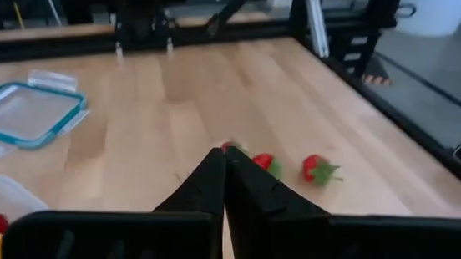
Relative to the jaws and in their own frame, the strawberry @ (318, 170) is 124 millimetres to the right, 110 millimetres down and 165 millimetres forward.
